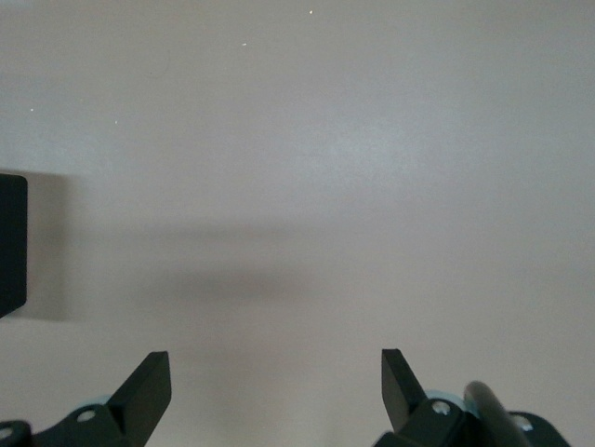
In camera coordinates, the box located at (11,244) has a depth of 56cm.
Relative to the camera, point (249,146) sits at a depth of 58cm.
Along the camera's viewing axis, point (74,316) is 62cm out.
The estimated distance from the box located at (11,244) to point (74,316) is 15cm.
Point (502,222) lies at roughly 58cm from the camera.
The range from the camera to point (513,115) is 57cm.
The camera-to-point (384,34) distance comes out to 56cm.
